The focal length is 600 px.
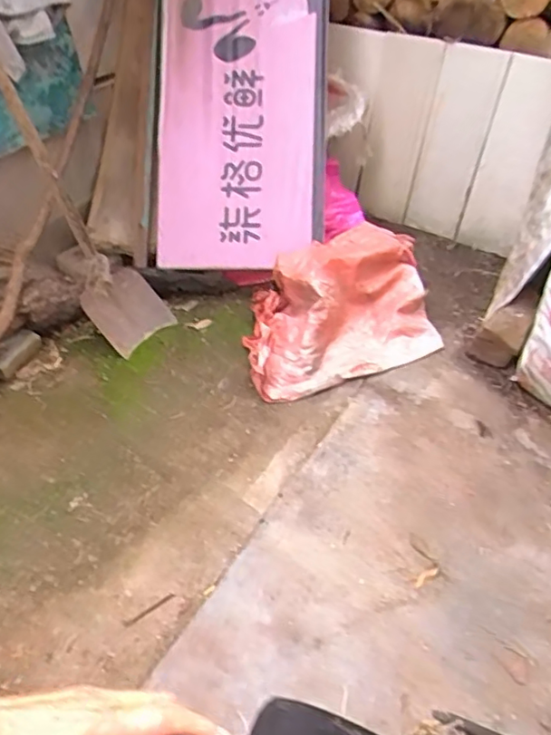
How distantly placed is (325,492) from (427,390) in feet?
1.47

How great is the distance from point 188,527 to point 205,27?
4.872 feet

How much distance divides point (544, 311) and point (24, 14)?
1508mm

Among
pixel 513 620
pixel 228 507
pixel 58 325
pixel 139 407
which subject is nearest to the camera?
pixel 513 620

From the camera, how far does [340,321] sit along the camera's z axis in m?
1.73

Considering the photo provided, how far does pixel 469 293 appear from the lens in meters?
1.90

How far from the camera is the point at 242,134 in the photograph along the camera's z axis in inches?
71.50

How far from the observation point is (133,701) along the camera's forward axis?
36.6 cm

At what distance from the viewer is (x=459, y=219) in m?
2.12

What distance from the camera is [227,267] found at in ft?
6.05

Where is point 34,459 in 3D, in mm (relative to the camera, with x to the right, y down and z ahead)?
(-568, 218, 1412)

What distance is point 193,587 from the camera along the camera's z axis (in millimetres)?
1148

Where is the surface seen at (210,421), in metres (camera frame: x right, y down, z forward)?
(-0.162, 0.136, 1.496)

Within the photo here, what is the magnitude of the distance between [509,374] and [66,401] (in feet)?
3.83

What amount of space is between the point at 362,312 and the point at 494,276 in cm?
54.7

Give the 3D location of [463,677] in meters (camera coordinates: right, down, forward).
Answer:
(0.317, 0.522, 1.008)

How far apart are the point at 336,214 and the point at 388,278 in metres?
0.34

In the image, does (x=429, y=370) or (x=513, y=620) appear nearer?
(x=513, y=620)

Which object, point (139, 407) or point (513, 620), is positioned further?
point (139, 407)

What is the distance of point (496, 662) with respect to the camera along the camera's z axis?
1.03m

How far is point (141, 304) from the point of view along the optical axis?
68.22 inches

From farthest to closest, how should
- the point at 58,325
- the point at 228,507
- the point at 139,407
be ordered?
1. the point at 58,325
2. the point at 139,407
3. the point at 228,507

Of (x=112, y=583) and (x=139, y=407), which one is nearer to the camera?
(x=112, y=583)
